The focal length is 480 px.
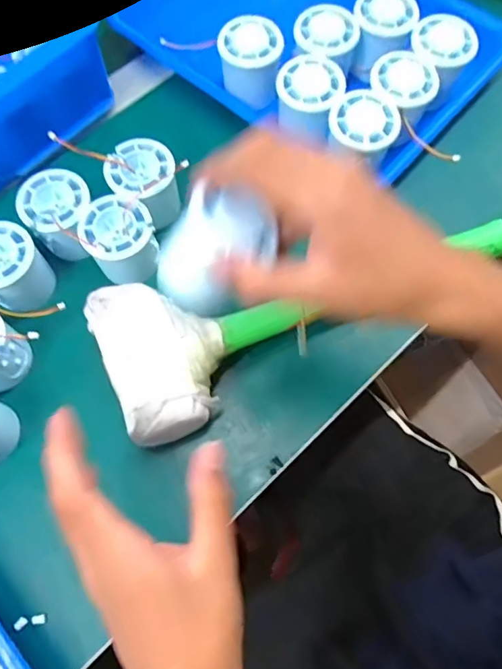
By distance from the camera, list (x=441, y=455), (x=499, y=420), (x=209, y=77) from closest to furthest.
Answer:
(x=209, y=77) < (x=441, y=455) < (x=499, y=420)

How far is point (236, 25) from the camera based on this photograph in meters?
0.431

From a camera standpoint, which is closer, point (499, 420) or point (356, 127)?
point (356, 127)

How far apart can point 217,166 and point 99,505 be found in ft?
0.634

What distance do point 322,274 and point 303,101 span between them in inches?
8.99

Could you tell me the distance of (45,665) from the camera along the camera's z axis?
31.1cm

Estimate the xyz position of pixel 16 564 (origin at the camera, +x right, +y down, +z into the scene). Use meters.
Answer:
(-0.170, 0.167, 0.347)

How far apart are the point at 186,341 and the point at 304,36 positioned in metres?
0.297

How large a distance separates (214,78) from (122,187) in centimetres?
15.6

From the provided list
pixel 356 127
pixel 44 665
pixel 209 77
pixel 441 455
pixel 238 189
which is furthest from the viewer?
pixel 441 455

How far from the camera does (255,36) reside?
424 mm

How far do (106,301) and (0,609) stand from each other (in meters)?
0.221

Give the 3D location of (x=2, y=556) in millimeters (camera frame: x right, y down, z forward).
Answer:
(-180, 161, 348)

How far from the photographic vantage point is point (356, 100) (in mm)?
403

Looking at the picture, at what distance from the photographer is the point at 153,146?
0.393 m

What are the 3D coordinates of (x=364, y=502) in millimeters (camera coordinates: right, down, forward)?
(121, 179, 510)

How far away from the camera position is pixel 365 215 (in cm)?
23.4

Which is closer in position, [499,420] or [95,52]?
[95,52]

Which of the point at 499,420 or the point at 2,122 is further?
the point at 499,420

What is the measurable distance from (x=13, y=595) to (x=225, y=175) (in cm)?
31.7

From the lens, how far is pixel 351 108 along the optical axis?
1.316 ft

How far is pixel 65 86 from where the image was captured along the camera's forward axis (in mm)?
416

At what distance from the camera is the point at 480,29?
47.9 cm
